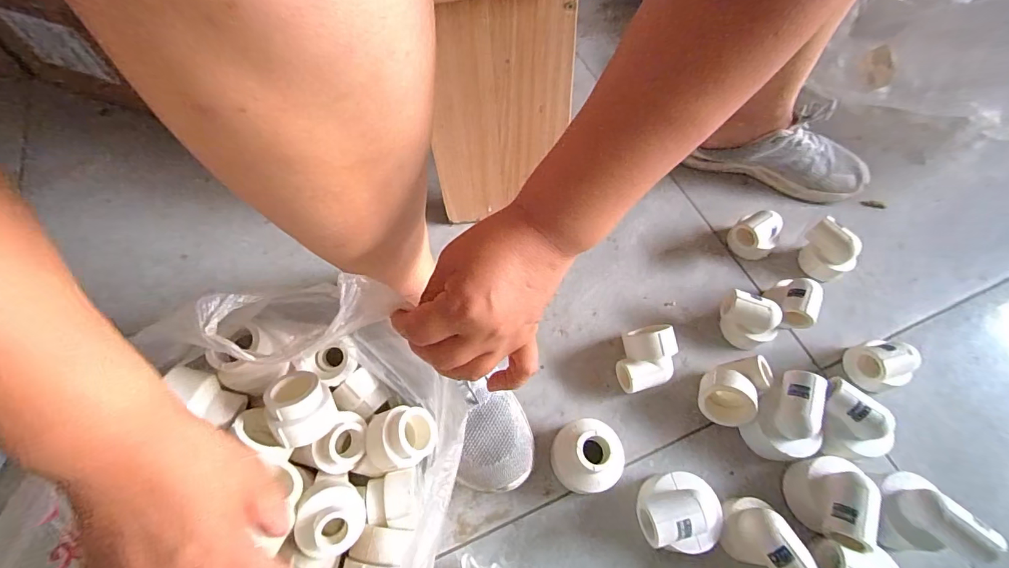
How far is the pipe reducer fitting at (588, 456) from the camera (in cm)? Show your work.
Edges: (588, 417), (588, 494)
Actual size ≈ 7.0 cm
Size in pixels = 494 - 417 = 77 px
Focal length ≈ 430 px
Depth = focal length · actual size / size in pixels = 430 · 7.0 / 77 = 39.1 cm
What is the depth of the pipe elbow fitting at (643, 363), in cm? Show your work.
Edges: (647, 326), (647, 389)
Actual size ≈ 6.5 cm
Size in pixels = 389 - 326 = 63 px
Depth = focal length · actual size / size in pixels = 430 · 6.5 / 63 = 44.4 cm
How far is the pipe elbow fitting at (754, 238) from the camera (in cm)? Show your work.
Edges: (726, 235), (779, 235)
Actual size ≈ 6.2 cm
Size in pixels = 779 - 726 = 53 px
Depth = focal length · actual size / size in pixels = 430 · 6.2 / 53 = 50.3 cm
